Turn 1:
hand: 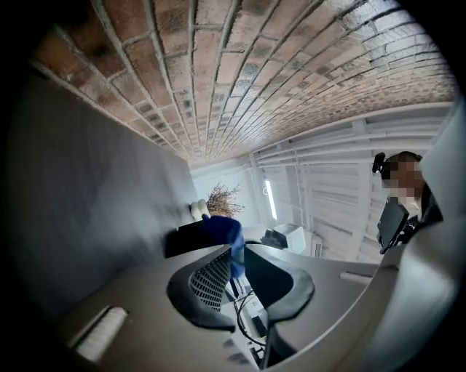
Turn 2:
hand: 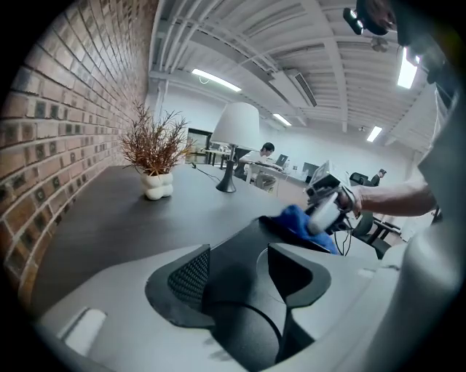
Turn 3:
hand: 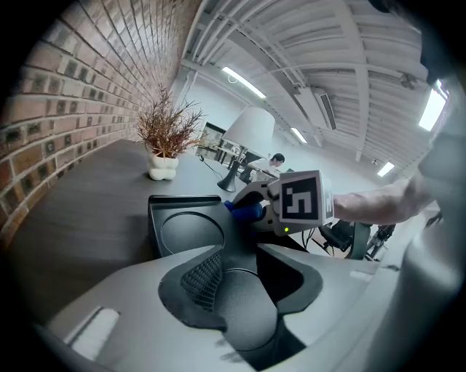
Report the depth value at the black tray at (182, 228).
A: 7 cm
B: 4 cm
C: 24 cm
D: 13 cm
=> D
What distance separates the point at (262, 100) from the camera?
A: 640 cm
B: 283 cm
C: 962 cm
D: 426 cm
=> B
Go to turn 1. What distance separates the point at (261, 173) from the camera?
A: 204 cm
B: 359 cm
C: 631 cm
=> B
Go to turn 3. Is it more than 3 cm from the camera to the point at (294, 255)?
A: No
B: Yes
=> B
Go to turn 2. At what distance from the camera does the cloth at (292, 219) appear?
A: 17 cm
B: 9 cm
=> A
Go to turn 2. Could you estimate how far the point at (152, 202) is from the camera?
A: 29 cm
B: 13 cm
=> A
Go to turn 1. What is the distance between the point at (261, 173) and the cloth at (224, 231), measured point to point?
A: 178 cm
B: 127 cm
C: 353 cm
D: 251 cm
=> C
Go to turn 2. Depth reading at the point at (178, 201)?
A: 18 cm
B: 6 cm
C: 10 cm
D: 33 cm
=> D
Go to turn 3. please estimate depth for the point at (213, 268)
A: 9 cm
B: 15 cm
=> A
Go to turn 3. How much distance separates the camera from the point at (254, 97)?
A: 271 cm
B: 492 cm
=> A
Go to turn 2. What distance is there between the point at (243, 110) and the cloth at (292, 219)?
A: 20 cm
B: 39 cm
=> B
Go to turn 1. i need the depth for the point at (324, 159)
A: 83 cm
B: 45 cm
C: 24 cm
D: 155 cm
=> D
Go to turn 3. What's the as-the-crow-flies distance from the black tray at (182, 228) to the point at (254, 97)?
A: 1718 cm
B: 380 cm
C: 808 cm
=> B
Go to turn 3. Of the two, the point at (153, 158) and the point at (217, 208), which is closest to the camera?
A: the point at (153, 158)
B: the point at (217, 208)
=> B
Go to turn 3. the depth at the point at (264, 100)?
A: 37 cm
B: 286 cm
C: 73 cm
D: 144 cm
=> B
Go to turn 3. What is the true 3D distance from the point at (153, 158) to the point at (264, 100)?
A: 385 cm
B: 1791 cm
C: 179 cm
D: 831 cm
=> A
